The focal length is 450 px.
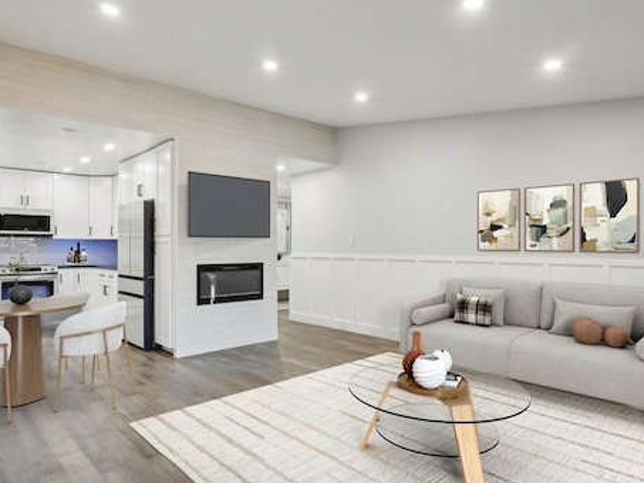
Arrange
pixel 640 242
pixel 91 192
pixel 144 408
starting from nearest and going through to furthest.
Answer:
pixel 144 408 < pixel 640 242 < pixel 91 192

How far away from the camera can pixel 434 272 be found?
5.37 metres

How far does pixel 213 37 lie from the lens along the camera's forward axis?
11.1ft

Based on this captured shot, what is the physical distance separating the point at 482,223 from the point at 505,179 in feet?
1.76

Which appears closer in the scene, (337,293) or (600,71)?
(600,71)

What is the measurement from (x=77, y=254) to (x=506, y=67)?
6.95m

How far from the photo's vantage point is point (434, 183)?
544 centimetres

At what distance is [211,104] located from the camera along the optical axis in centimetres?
497

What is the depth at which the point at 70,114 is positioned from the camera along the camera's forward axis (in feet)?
12.9

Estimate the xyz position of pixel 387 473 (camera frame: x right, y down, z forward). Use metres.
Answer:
(0.36, 1.28, 2.47)

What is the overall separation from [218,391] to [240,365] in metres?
0.76

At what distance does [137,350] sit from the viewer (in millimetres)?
5177

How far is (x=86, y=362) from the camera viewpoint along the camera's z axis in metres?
4.64

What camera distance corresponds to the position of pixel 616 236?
4184 millimetres

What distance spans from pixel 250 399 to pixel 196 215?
2.11 metres

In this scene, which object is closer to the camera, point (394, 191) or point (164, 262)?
point (164, 262)

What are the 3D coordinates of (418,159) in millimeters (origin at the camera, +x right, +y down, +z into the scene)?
(1207, -1022, 5564)

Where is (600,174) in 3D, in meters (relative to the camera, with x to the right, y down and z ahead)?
(2.70, -0.65, 4.29)

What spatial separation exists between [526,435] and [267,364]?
2539mm

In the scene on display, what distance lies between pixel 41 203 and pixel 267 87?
445 centimetres

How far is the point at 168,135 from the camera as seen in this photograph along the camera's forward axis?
465cm

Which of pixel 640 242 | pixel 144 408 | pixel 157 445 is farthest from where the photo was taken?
pixel 640 242

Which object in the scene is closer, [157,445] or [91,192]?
[157,445]
